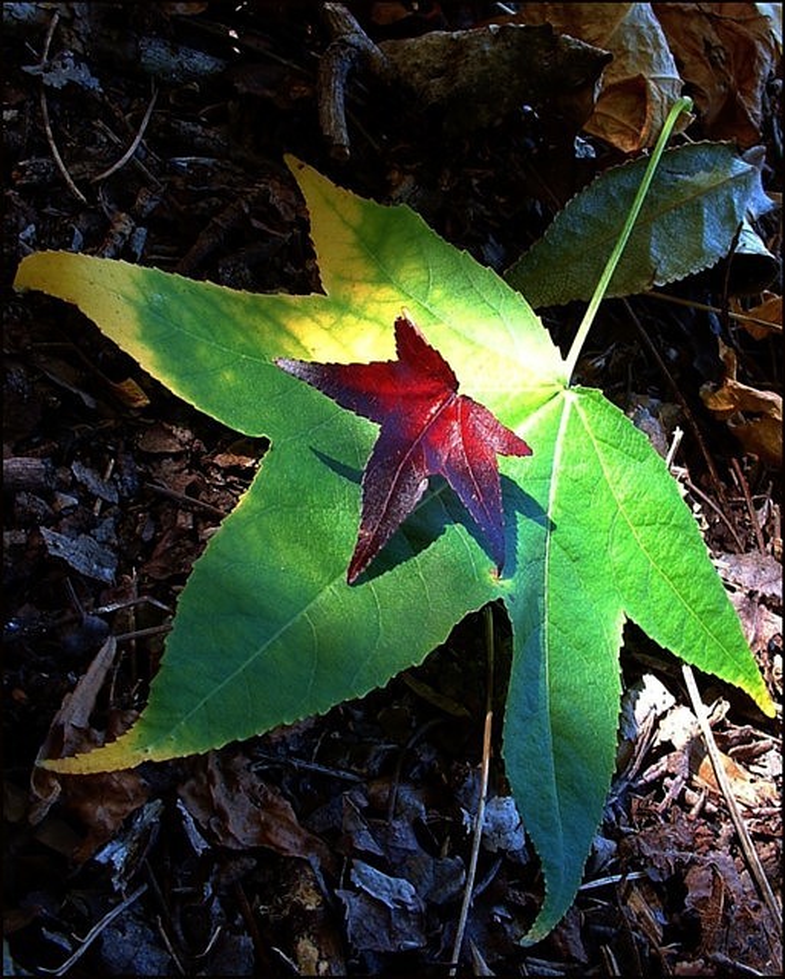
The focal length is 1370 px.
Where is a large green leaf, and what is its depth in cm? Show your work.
Position in the image: (433, 563)
Endpoints: (29, 257), (770, 710)
Apparent size = √((770 − 29)² + (710 − 257)²) = 868 px
True size ≈ 14.7 cm
Depth = focal length × true size ÷ apparent size = 1370 × 14.7 ÷ 868 = 23.2 cm
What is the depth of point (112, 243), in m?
0.265
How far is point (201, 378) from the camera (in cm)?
23.1
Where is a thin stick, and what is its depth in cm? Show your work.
Position in the image: (481, 799)
Endpoints: (456, 973), (490, 606)
Apparent size = √((490 − 456)² + (973 − 606)²) = 369 px
True size ≈ 6.5 cm
Depth = focal length × true size ÷ apparent size = 1370 × 6.5 ÷ 369 = 24.1 cm
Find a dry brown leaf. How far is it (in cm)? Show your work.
Position in the image: (86, 790)
Endpoints: (87, 858), (104, 643)
Apparent size = √((104 − 87)² + (858 − 643)²) = 216 px
True size ≈ 3.5 cm
Depth = focal length × true size ÷ apparent size = 1370 × 3.5 ÷ 216 = 22.2 cm
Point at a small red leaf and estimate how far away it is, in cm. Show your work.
Position in the image: (416, 438)
Endpoints: (371, 364), (499, 566)
Apparent size = √((499 − 371)² + (566 − 364)²) = 239 px
True size ≈ 3.8 cm
Depth = focal length × true size ÷ apparent size = 1370 × 3.8 ÷ 239 = 21.8 cm
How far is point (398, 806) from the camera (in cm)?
24.7
